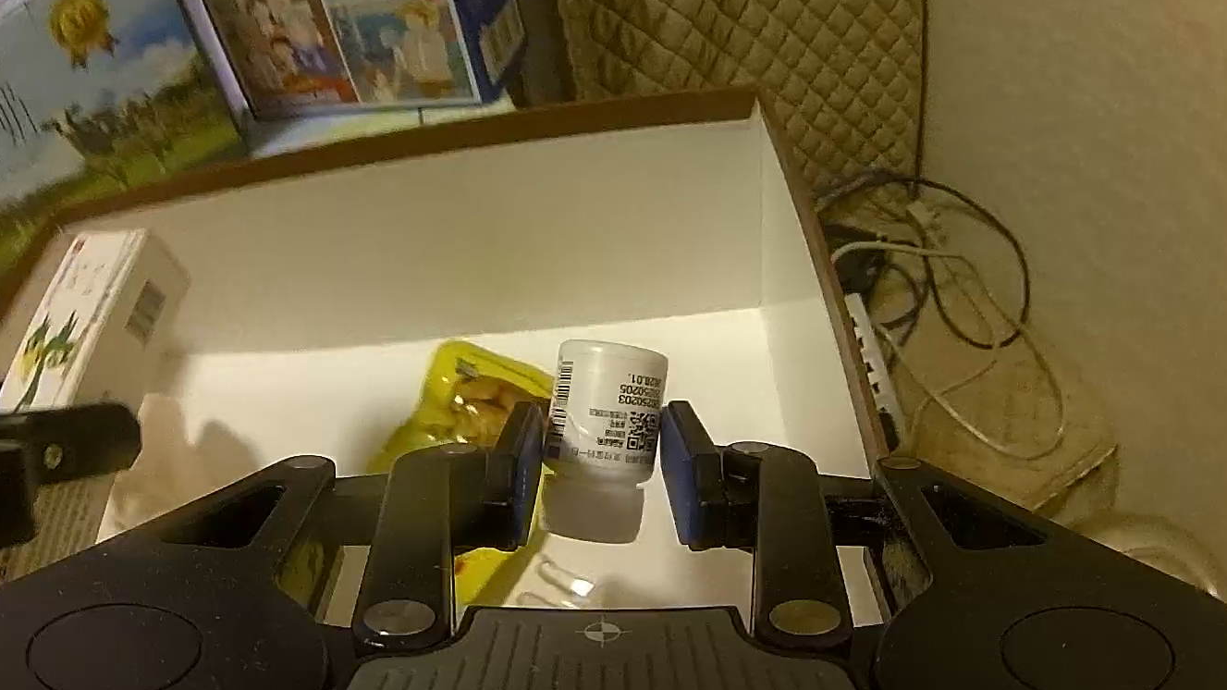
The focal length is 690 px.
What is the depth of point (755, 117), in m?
0.24
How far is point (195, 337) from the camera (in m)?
0.33
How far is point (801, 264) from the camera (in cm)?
20.8
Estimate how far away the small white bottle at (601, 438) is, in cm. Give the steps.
Physical size ≈ 4.1 cm
Edge pixels: (587, 539), (615, 343)
Size in the image = √((615 − 587)² + (539 − 343)²) = 198 px
Depth = focal length × physical size / size in the image = 690 × 4.1 / 198 = 14.3 cm
